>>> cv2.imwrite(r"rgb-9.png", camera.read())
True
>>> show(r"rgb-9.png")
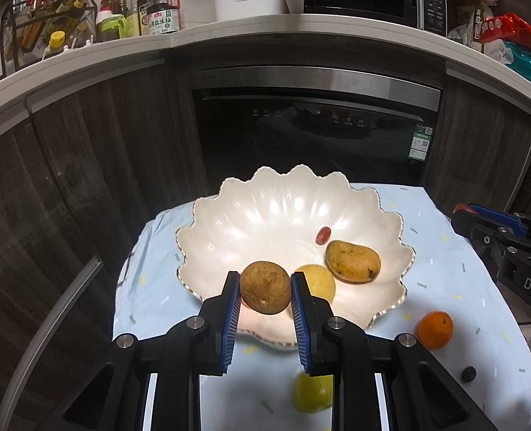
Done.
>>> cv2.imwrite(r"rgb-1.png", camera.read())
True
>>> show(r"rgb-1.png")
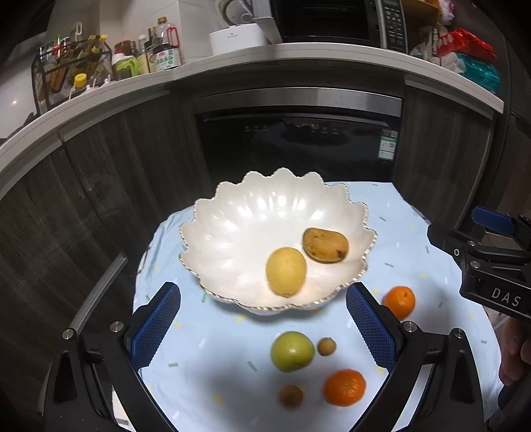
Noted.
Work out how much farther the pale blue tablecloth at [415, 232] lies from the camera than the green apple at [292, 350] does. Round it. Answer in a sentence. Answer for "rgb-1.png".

The additional distance from the camera to the pale blue tablecloth at [415, 232], beyond the green apple at [292, 350], is 13 centimetres.

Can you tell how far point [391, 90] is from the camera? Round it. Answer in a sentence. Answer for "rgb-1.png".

The camera is separated from point [391, 90] by 33 centimetres.

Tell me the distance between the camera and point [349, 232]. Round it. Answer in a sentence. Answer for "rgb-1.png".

The camera sees point [349, 232] at a depth of 30 centimetres.

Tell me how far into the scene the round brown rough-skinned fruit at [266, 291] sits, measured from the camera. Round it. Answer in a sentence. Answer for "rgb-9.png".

The picture puts the round brown rough-skinned fruit at [266, 291] at a depth of 10 centimetres.

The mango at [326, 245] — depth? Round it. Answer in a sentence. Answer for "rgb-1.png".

The depth at the mango at [326, 245] is 28 centimetres.

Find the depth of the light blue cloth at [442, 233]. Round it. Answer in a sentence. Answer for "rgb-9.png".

The distance between the lens and the light blue cloth at [442, 233] is 33 centimetres.

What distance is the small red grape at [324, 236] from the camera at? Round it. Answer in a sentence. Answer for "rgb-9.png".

The distance between the lens and the small red grape at [324, 236] is 33 centimetres.

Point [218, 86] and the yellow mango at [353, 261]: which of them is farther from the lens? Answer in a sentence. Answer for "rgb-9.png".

Depth comparison of point [218, 86] and the yellow mango at [353, 261]: the farther is point [218, 86].

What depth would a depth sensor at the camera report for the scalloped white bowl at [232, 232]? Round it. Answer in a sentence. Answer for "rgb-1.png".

The z-distance from the camera to the scalloped white bowl at [232, 232] is 36 centimetres.

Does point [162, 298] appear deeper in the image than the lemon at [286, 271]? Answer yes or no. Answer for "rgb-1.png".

No.

